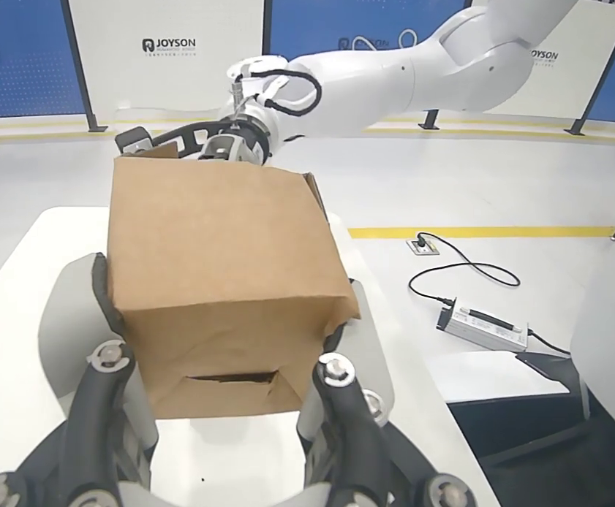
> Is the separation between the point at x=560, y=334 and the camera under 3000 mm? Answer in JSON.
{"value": true}
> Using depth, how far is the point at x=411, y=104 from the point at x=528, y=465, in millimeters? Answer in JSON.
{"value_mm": 666}
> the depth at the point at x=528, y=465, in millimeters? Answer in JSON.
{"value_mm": 677}
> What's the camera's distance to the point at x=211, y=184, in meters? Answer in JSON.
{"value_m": 0.135}
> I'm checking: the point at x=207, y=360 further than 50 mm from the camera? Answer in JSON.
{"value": true}
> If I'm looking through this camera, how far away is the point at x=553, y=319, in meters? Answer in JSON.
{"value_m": 1.515}
